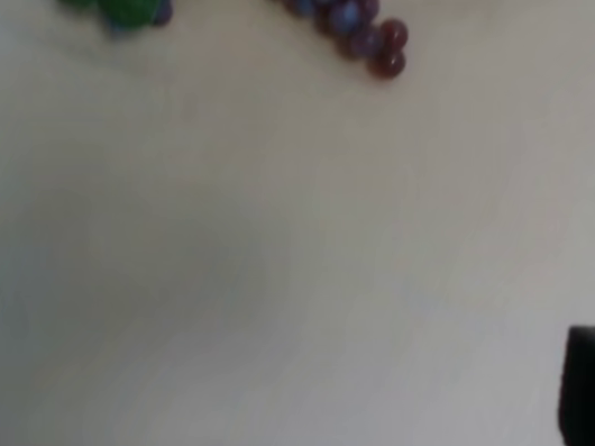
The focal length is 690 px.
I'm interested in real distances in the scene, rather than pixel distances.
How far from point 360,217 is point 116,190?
0.367ft

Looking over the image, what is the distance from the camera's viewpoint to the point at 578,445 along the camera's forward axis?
0.109 meters

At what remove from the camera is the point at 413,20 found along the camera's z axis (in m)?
0.341

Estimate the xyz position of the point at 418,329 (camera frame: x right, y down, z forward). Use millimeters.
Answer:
(53, 47, 298)

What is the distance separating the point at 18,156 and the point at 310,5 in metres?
0.153

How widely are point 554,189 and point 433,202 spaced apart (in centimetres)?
5.6

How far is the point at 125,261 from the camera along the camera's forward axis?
1.013 ft

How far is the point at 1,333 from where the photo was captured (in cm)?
30.1

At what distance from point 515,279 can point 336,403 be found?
0.097m

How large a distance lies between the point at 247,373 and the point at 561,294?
0.468 feet

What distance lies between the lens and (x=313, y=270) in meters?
0.306

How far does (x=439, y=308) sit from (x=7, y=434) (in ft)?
0.618

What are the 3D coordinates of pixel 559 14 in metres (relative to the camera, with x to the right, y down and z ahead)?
(0.130, -0.103, 0.341)

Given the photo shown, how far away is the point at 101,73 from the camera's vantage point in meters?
0.335

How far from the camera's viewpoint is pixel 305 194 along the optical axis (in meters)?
0.316

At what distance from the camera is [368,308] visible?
30.1 cm

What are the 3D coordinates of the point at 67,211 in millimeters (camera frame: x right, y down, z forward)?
(-103, -5, 316)

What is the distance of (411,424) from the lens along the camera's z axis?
11.28 inches
